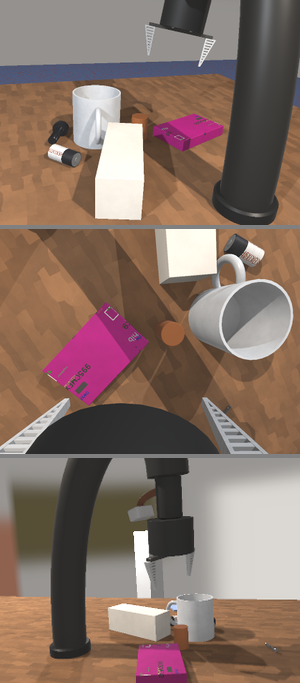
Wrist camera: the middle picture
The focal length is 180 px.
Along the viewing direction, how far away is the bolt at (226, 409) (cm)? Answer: 32.5 centimeters from the camera.
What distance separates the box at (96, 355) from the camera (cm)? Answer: Around 25.9 centimeters.
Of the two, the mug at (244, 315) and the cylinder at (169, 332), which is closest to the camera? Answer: Looks like the cylinder.
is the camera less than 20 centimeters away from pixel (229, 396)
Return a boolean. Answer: false
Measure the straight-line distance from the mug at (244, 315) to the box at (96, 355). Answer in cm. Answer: 23.3 centimeters or so.
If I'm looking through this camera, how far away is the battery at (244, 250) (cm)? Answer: The depth is 25.8 centimeters.
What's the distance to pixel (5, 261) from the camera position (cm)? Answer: 24.2 centimeters from the camera.
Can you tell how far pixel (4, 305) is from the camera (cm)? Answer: Roughly 25.1 centimeters from the viewpoint.
